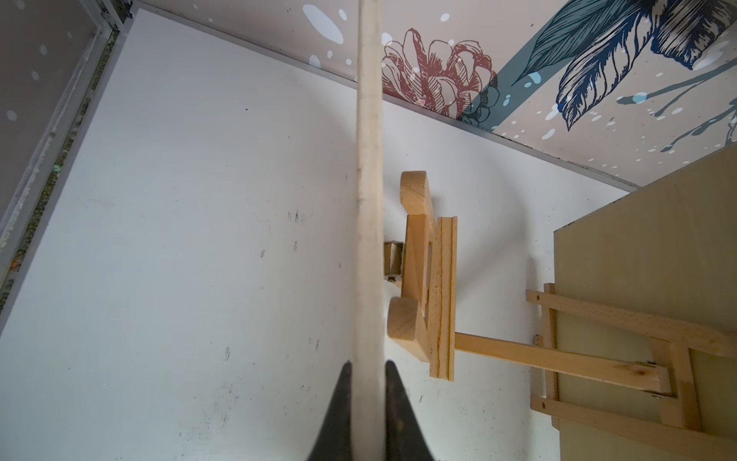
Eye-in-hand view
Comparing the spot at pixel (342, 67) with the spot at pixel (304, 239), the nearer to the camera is the spot at pixel (304, 239).
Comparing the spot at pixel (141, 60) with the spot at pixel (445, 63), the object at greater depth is the spot at pixel (445, 63).
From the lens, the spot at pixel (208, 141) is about 32.3 centimetres away.
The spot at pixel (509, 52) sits 38.7 centimetres from the camera.
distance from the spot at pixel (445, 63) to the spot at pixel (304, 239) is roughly 33.6 centimetres
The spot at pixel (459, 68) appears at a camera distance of 41.7 centimetres.
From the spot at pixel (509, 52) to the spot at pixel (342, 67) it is 25.6 centimetres.
